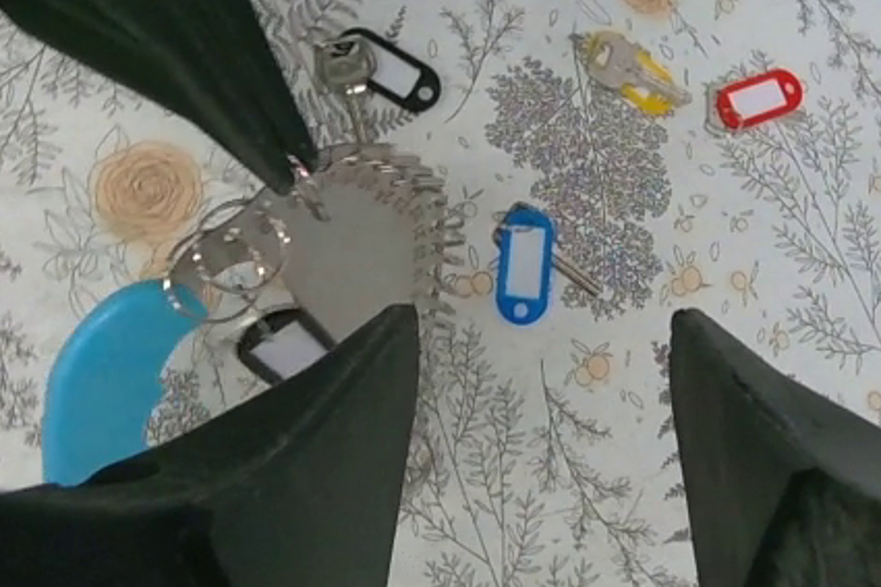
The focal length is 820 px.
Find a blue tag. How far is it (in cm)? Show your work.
Pixel: (527, 239)
Opposite edges: (521, 325), (529, 211)
Size in the image = sqrt((529 - 521)**2 + (325 - 211)**2) = 114 px
Actual size ~ 4.8 cm
Depth = focal length * actual size / size in the image = 820 * 4.8 / 114 = 34.5 cm
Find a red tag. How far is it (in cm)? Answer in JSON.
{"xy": [749, 102], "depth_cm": 38.9}
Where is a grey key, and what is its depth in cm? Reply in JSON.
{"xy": [564, 264], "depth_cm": 34.9}
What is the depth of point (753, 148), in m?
0.389
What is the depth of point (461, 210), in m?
0.343
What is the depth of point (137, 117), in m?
0.314
